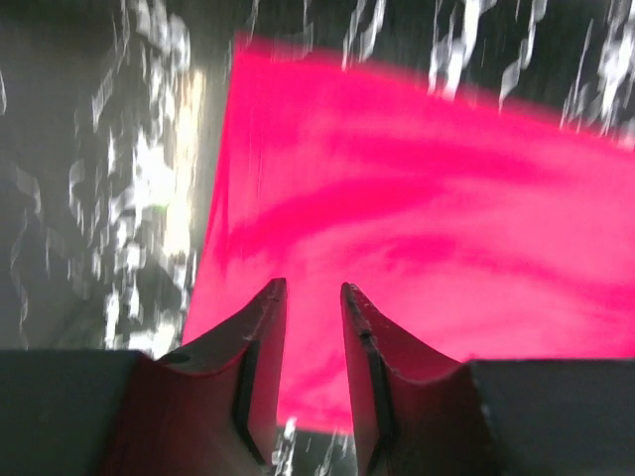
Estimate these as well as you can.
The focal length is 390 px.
checking depth order, the spot at pixel (148, 309) or the spot at pixel (268, 198) nearer the camera? The spot at pixel (268, 198)
checking depth order, the spot at pixel (497, 416) or the spot at pixel (476, 268) nearer the camera? The spot at pixel (497, 416)
From where this photo was taken, how far away is the spot at pixel (325, 179)? ~240 mm
I'd like the distance from the camera to the spot at pixel (379, 187). ~245 mm
I'd like the distance from the camera to the spot at pixel (5, 175). ~232 mm
